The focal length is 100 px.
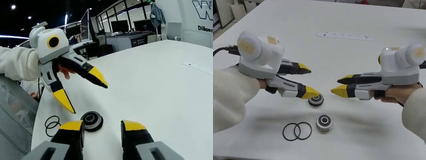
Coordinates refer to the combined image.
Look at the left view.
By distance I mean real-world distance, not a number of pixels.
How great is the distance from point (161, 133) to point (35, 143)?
25.0 centimetres

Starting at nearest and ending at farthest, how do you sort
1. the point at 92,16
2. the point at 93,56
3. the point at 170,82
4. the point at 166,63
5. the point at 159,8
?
the point at 170,82, the point at 166,63, the point at 159,8, the point at 93,56, the point at 92,16

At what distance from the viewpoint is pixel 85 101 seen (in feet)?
0.819

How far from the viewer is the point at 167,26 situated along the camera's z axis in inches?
59.53

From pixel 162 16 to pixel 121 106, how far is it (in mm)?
2178

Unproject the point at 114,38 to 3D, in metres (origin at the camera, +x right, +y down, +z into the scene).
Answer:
(0.189, -0.943, 2.069)

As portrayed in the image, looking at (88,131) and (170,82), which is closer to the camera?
(88,131)

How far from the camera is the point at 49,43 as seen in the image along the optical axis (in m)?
0.156

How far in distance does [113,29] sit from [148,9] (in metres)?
1.570

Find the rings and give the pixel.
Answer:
[52,124]

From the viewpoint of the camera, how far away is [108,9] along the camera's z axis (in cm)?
353.4

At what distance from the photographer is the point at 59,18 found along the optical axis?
3.395m

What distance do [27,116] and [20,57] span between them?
0.174 metres

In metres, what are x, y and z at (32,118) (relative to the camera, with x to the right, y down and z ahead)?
(-0.218, 0.120, 0.209)

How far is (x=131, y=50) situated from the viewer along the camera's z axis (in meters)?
0.631

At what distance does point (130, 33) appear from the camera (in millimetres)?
1838

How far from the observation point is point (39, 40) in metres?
0.141

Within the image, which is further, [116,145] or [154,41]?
[154,41]
